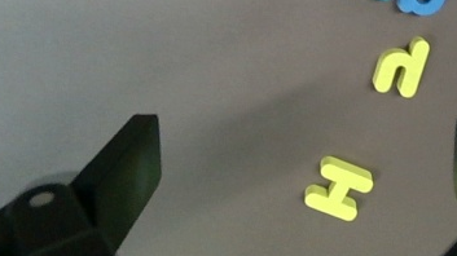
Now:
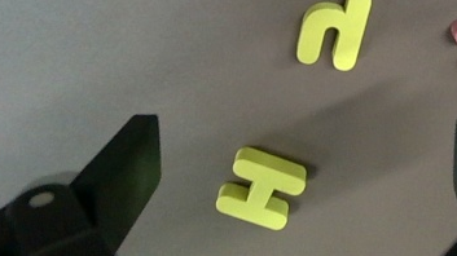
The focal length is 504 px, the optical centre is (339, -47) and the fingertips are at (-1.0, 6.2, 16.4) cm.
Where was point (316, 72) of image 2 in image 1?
[388, 99]
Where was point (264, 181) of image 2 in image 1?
[343, 181]
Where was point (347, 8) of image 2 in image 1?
[412, 52]
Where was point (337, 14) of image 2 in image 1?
[405, 57]
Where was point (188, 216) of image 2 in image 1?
[282, 209]
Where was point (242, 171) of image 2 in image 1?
[327, 173]
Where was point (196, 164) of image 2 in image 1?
[292, 167]
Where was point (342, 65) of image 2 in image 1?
[406, 93]
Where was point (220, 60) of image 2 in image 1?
[319, 88]
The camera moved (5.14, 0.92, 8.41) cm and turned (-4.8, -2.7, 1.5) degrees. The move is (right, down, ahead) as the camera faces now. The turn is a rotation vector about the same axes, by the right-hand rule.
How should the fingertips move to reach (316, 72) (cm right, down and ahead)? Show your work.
Same point in image 1: (388, 99)
Lens distortion: small
Corrected for the turn = (388, 99) rotated by (4.8, 2.7, -1.5) degrees = (414, 53)
Shift in x = 414 − 316 = 98 px
Pixels from centre = 414 − 339 = 75 px
Depth = (focal length × move right − pixels from centre × move ahead) ÷ shift = (504 × 5.14 − 75 × 8.41) ÷ 98 = (2590.56 − 630.75) ÷ 98 = 1959.81 ÷ 98 = 20.0 cm
Right of the camera = (x − centre x) × depth ÷ focal length = (316 − 339) × 20.0 ÷ 504 = -0.9 cm
Down from the camera = (y − centre y) × depth ÷ focal length = (72 − (-47)) × 20.0 ÷ 504 = 4.7 cm
Offset = (right, down, depth) − fingertips = (-0.9, 4.7, 20.0) − (-1.0, 6.2, 16.4) = (0.1, -1.5, 3.6) cm
Is that point where the fingertips would close? no
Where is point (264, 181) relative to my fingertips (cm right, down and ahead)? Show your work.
Same point in image 1: (343, 181)
Lens distortion: small
Corrected for the turn = (343, 181) rotated by (4.8, 2.7, -1.5) degrees = (372, 132)
Shift in x = 372 − 264 = 108 px
Pixels from centre = 372 − 339 = 33 px
Depth = (focal length × move right − pixels from centre × move ahead) ÷ shift = (504 × 5.14 − 33 × 8.41) ÷ 108 = (2590.56 − 277.53) ÷ 108 = 2313.03 ÷ 108 = 21.4 cm
Right of the camera = (x − centre x) × depth ÷ focal length = (264 − 339) × 21.4 ÷ 504 = -3.2 cm
Down from the camera = (y − centre y) × depth ÷ focal length = (181 − (-47)) × 21.4 ÷ 504 = 9.7 cm
Offset = (right, down, depth) − fingertips = (-3.2, 9.7, 21.4) − (-1.0, 6.2, 16.4) = (-2.2, 3.5, 5.0) cm
Is that point where the fingertips would close? no
